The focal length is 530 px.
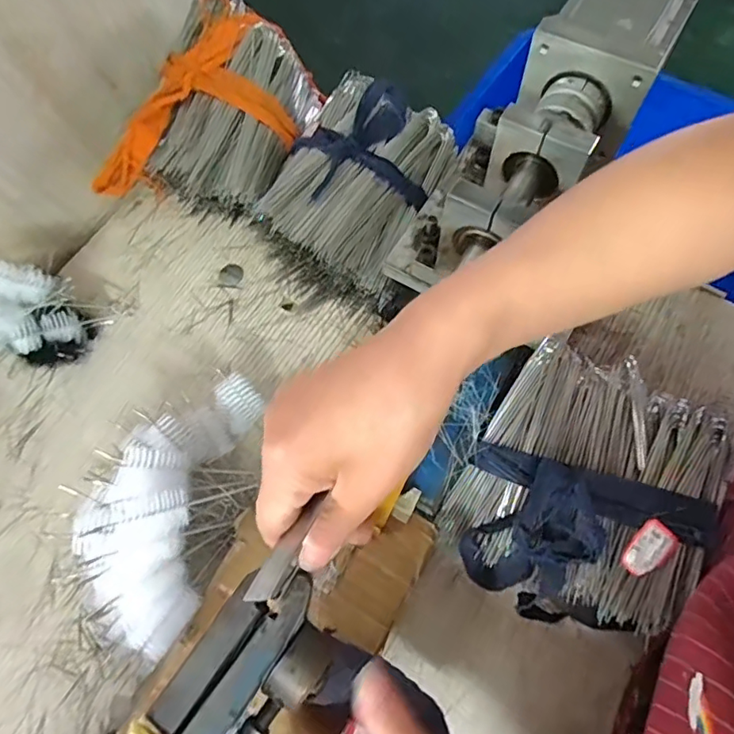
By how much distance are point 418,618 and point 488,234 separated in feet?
0.884

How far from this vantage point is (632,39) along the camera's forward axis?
0.331 m

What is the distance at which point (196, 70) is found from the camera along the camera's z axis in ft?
1.489

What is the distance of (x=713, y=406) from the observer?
1.398ft

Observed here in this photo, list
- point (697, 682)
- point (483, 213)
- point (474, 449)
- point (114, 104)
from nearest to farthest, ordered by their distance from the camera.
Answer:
point (697, 682) → point (483, 213) → point (474, 449) → point (114, 104)

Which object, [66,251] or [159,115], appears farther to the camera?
[66,251]

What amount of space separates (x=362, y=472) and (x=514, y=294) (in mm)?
100

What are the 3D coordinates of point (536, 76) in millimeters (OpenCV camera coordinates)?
(119, -204, 367)

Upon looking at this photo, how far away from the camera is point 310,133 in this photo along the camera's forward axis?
46.8 centimetres

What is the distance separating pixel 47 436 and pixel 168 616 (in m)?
0.209

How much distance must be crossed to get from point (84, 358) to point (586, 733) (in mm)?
479

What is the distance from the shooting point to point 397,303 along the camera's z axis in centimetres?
47.0

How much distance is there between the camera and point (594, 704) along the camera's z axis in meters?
0.353

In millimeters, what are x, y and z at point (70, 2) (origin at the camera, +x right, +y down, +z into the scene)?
(-236, -290, 420)

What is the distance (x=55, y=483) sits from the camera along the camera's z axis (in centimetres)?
42.9

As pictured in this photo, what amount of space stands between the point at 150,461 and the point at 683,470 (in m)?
0.358

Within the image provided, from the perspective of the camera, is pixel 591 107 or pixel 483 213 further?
pixel 591 107

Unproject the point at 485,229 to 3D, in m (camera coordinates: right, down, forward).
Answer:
(0.070, -0.081, 0.309)

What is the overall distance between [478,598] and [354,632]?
0.103m

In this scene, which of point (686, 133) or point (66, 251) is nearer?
point (686, 133)

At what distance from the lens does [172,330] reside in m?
0.481

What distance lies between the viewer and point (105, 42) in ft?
1.504

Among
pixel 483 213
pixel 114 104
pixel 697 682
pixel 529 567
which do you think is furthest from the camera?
pixel 114 104
